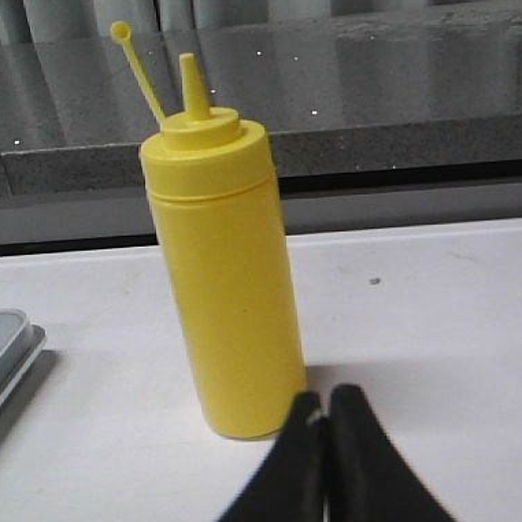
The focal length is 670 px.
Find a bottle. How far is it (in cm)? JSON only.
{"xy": [208, 167], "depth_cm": 29.8}
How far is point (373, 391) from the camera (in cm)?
40.1
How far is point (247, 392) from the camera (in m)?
0.358
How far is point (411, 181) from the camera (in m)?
0.590
